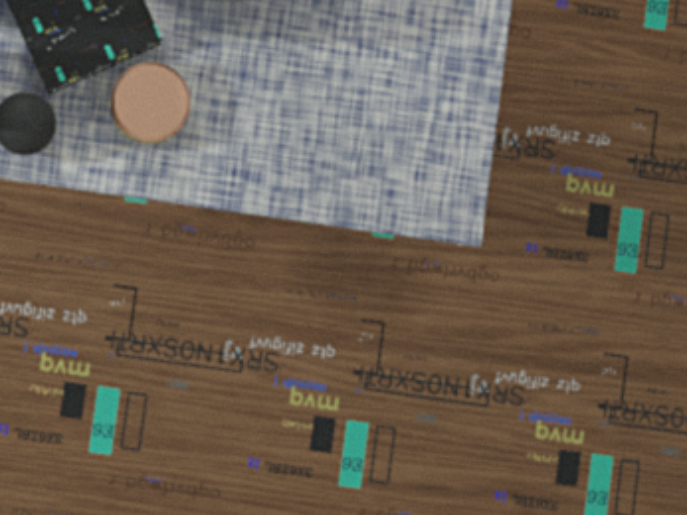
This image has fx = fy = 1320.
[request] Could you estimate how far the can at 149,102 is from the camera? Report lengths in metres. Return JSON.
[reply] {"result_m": 1.37}
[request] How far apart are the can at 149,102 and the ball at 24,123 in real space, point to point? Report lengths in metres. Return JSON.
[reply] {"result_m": 0.14}
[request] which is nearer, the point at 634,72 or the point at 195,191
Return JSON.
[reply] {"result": "point at 195,191"}
